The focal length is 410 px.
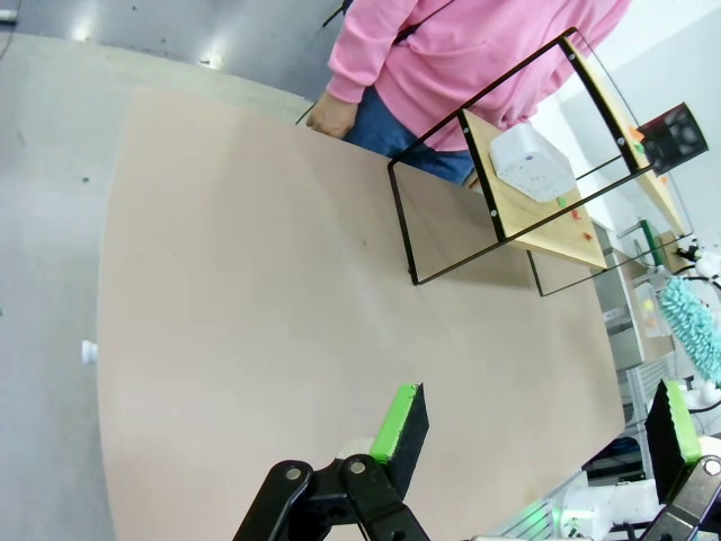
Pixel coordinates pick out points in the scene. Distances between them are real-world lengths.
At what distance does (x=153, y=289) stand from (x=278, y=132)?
38.2 cm

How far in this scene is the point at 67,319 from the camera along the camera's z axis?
897 millimetres

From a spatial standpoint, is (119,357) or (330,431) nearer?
(119,357)

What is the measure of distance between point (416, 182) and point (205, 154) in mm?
401

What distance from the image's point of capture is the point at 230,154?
0.536 meters

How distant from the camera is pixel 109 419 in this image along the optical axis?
11.50 inches

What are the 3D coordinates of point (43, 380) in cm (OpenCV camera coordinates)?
(-83.9, 22.8, 79.5)

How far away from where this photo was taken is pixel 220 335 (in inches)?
16.94

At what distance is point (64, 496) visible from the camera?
28.53 inches

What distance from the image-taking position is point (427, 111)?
2.198 ft

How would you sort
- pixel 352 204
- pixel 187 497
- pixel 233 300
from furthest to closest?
pixel 352 204 > pixel 233 300 > pixel 187 497

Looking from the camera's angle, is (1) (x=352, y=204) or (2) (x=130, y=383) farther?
(1) (x=352, y=204)

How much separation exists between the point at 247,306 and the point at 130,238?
16.5 centimetres

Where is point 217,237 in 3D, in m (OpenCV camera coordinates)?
(-0.188, -0.068, 0.481)

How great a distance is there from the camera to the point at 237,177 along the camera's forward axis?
0.532 m

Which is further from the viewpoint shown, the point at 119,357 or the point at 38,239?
the point at 38,239

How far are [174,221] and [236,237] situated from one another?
93 millimetres

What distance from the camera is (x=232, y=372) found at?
0.426 m

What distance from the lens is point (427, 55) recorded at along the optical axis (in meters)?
0.583

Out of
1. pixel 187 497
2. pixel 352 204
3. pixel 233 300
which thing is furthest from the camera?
pixel 352 204

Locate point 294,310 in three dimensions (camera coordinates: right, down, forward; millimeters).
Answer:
(-98, 25, 533)

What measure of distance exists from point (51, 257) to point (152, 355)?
35.33 inches

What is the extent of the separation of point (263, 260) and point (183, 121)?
22.7 cm
